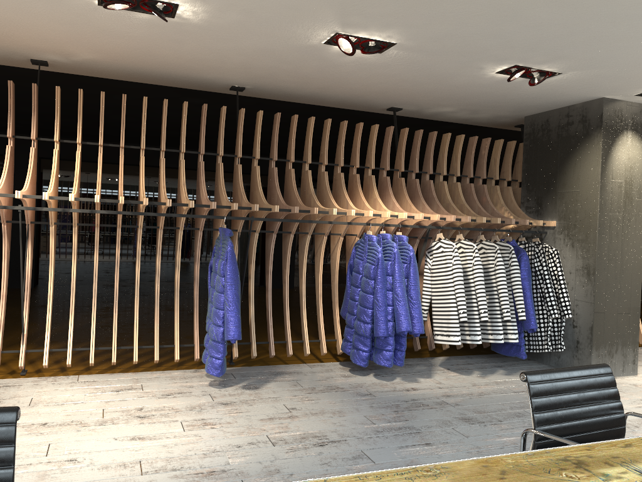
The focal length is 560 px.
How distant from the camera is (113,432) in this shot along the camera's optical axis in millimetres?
3576

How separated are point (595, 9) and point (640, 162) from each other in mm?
2834

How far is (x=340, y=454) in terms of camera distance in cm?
338

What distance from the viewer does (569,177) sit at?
5.84m

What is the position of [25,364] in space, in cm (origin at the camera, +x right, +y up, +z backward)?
(-275, -124, -516)

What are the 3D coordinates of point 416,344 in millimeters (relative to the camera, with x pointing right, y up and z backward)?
(1043, -1229, -6062)

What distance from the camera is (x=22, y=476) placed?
2.92 meters

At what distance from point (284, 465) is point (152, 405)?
1409mm

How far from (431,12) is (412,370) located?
3.41 meters

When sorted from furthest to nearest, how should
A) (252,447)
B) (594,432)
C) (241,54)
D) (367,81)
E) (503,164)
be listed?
(503,164), (367,81), (241,54), (252,447), (594,432)

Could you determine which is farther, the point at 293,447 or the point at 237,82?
the point at 237,82

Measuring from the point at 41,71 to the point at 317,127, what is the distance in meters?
3.87

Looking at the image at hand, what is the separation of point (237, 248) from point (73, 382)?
1.86m

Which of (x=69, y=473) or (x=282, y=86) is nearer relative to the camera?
(x=69, y=473)

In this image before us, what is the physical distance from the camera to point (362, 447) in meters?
3.51

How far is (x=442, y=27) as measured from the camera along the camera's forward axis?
381 cm

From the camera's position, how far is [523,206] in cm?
646

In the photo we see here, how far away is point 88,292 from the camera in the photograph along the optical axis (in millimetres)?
10424

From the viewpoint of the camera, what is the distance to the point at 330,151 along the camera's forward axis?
36.4ft

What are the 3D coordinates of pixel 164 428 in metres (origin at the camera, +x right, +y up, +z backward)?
(-1.04, -1.31, -3.69)

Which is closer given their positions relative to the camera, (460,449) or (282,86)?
(460,449)

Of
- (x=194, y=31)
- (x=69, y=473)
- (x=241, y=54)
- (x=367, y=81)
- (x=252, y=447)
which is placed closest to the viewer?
(x=69, y=473)

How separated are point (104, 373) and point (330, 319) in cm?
404
